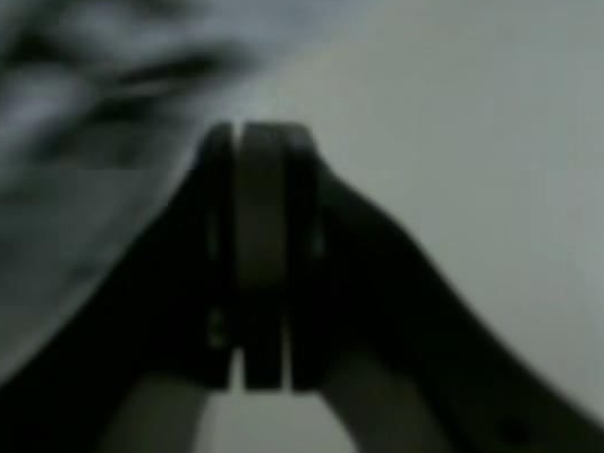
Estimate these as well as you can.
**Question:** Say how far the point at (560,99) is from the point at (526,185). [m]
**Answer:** Around 0.021 meters.

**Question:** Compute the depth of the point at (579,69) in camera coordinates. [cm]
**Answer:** Around 14.7 centimeters.

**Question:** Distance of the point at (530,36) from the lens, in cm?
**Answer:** Around 14.6 centimeters.

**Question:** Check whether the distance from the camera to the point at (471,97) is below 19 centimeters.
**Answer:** Yes.

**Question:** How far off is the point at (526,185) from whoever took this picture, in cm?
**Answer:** Around 15.1 centimeters.

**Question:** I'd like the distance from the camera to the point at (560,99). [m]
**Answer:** Around 0.148 meters.

